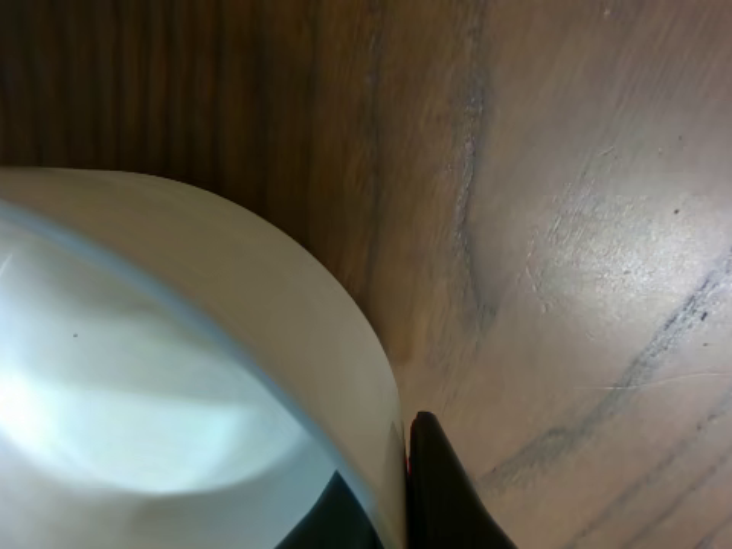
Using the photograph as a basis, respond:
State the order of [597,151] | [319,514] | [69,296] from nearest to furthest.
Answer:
[319,514]
[597,151]
[69,296]

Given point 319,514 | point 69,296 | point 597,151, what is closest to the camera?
point 319,514

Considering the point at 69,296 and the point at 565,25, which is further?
the point at 69,296

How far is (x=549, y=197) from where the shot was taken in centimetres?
8.9

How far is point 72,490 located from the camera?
0.126 meters

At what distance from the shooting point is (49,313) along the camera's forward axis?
108mm

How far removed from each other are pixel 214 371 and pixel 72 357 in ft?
0.104

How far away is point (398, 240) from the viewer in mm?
95

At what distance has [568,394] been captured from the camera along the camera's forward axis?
0.108 meters

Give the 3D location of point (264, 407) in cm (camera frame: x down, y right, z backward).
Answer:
(3.0, -2.3, -11.3)

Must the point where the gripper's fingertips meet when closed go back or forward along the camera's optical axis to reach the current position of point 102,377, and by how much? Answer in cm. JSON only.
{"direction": "forward", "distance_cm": 2.0}

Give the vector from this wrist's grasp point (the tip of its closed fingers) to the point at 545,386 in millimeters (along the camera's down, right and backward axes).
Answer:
(-10, 34, -13)

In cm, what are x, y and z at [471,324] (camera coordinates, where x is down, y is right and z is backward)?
(1.0, 2.2, -10.2)

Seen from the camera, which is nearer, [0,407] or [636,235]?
[636,235]

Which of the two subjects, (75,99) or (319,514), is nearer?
(319,514)

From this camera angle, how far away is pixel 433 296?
0.100 meters

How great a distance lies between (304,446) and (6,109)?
89 mm

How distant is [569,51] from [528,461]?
9.1 cm

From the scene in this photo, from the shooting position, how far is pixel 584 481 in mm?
119

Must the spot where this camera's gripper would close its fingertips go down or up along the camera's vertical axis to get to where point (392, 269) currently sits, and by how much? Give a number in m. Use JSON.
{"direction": "up", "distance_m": 0.036}

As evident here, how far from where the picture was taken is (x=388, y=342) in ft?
0.346

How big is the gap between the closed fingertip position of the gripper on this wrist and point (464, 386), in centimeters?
2.4

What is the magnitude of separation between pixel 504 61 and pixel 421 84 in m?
0.014

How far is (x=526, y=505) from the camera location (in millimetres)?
124

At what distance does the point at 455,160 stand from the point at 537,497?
0.292 feet

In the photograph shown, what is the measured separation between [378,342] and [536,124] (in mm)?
53

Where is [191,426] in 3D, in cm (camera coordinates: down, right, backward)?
(3.6, -4.1, -11.9)
